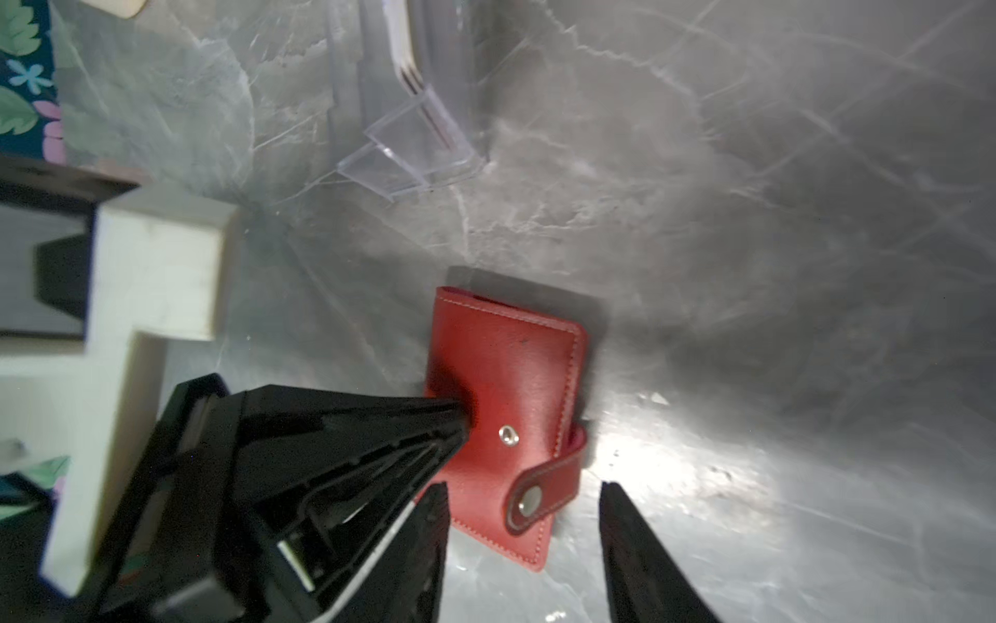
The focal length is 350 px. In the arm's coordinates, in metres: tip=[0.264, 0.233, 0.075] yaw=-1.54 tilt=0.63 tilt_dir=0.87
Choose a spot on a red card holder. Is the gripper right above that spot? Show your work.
Red card holder: at (506, 355)
Where the gripper would land: (585, 418)
Offset right in the image ~ -0.031 m
Offset up in the image ~ 0.025 m
Image right, in the arm's axes = (cos(yaw), sin(yaw)) = (cos(-1.54), sin(-1.54)) = (0.031, -1.000)
Image up, in the arm's axes = (-sin(yaw), cos(yaw)) = (1.000, 0.031)
Move = offset right * image right + offset up * image up = -0.031 * (0.031, -1.000) + 0.025 * (1.000, 0.031) = (0.024, 0.032) m
New position = tip + move = (0.264, 0.233) + (0.024, 0.032) = (0.288, 0.265) m
Distance to move = sqrt(0.024**2 + 0.032**2) = 0.040 m
Lined up (within 0.02 m)? 0.040 >= 0.02, so no
